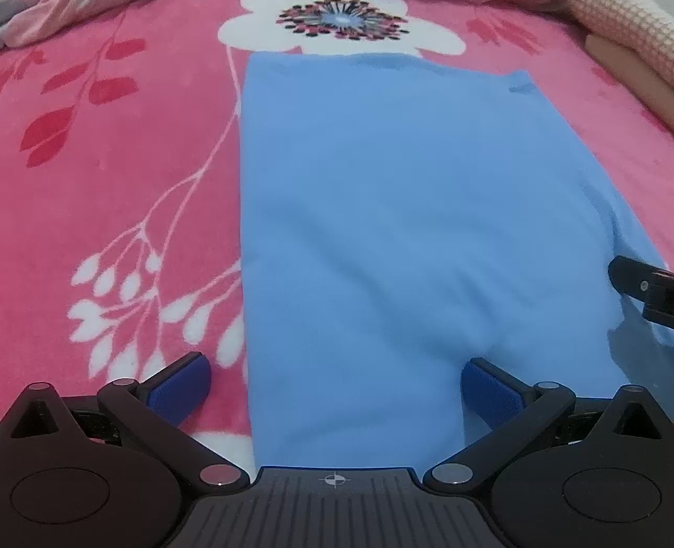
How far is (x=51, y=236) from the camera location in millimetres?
169

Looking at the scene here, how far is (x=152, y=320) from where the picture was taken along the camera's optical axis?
0.15 meters

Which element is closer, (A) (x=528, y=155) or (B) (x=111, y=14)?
(A) (x=528, y=155)

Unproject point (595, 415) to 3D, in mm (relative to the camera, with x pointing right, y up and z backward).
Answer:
(62, -34, -75)

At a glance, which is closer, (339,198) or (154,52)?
(339,198)

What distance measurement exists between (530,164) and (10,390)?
0.29 meters

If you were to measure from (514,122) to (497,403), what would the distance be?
0.643ft

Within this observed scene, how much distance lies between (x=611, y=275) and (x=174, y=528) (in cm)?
20.4

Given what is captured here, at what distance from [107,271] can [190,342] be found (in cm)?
5.8

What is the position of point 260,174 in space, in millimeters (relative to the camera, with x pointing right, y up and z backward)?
(-36, 47, -180)

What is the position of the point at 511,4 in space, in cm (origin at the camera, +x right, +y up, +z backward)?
(26.0, 40.1, -44.4)

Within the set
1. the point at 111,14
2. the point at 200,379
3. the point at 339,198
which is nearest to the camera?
the point at 200,379

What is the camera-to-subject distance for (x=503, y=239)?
0.17 meters

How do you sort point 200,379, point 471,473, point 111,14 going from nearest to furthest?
point 471,473 < point 200,379 < point 111,14

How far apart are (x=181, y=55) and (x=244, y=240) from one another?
239 mm

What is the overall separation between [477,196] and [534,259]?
1.69 inches

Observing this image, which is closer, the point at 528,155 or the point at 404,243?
the point at 404,243

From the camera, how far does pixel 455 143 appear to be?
207mm

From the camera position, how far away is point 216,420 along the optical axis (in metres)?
0.13

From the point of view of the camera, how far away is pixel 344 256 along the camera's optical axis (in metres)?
0.16

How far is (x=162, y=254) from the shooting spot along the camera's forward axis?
0.17 meters

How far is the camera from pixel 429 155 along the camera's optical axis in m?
0.20

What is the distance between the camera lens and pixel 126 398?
8.2 centimetres
